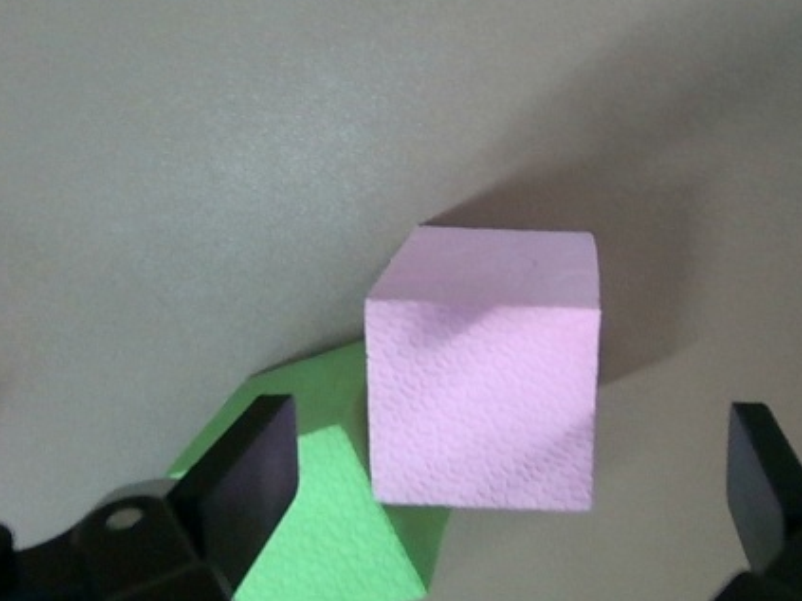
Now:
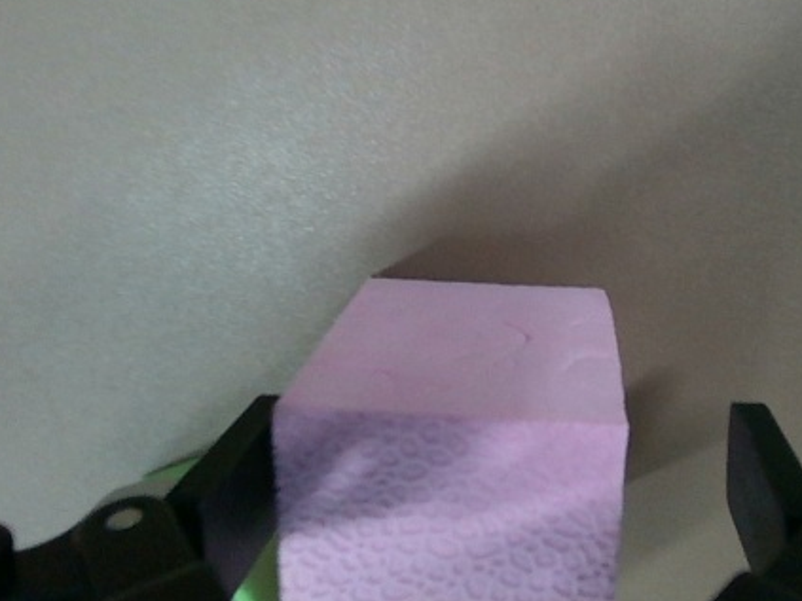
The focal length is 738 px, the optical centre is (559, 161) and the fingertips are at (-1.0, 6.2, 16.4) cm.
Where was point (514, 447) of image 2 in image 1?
[522, 327]
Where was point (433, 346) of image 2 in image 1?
[467, 268]
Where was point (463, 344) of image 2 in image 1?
[489, 266]
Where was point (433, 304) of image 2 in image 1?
[467, 242]
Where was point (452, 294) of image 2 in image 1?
[479, 236]
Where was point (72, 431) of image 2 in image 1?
[194, 344]
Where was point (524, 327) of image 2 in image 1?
[532, 256]
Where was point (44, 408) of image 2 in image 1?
[173, 327]
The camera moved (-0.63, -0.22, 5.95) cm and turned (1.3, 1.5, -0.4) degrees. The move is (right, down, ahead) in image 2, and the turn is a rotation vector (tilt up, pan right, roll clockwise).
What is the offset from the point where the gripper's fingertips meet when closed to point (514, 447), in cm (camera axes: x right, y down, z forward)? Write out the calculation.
In image 1: (522, 327)
Lens distortion: small
With the camera's turn undone = (522, 327) rotated by (-1.3, -1.5, 0.4) degrees = (501, 345)
Disparity in y = 345 − 447 = -102 px
Pixels from centre = 345 − 161 = 184 px
Depth = (focal length × move down − pixels from centre × move ahead) / disparity = (738 × (-0.22) − 184 × 5.95) / (-102) = (-162.36 − 1094.8) / (-102) = -1257.16 / (-102) = 12.3 cm
Right of the camera = (x − centre x) × depth / focal length = (514 − 559) × 12.3 / 738 = -0.8 cm
Down from the camera = (y − centre y) × depth / focal length = (447 − 161) × 12.3 / 738 = 4.8 cm
From the fingertips = (right, down, depth) − fingertips = (-0.8, 4.8, 12.3) − (-1.0, 6.2, 16.4) = (0.2, -1.4, -4.1) cm
Between the fingers? maybe
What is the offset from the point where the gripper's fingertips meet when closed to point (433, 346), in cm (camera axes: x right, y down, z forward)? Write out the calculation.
In image 1: (467, 268)
Lens distortion: small
With the camera's turn undone = (467, 268) rotated by (-1.3, -1.5, 0.4) degrees = (446, 285)
Disparity in y = 285 − 346 = -61 px
Pixels from centre = 285 − 161 = 124 px
Depth = (focal length × move down − pixels from centre × move ahead) / disparity = (738 × (-0.22) − 124 × 5.95) / (-61) = (-162.36 − 737.8) / (-61) = -900.16 / (-61) = 14.8 cm
Right of the camera = (x − centre x) × depth / focal length = (433 − 559) × 14.8 / 738 = -2.5 cm
Down from the camera = (y − centre y) × depth / focal length = (346 − 161) × 14.8 / 738 = 3.7 cm
From the fingertips = (right, down, depth) − fingertips = (-2.5, 3.7, 14.8) − (-1.0, 6.2, 16.4) = (-1.5, -2.5, -1.6) cm
Between the fingers? no
